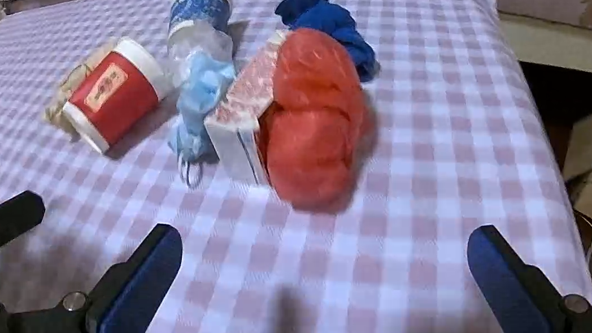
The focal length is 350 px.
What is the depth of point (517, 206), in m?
0.183
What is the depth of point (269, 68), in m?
0.219
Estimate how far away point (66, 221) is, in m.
0.198
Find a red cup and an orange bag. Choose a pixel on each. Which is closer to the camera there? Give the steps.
Red cup: pixel (126, 86), depth ~ 23.4 cm
Orange bag: pixel (314, 124), depth ~ 18.1 cm
Depths: 18.1 < 23.4
Answer: orange bag
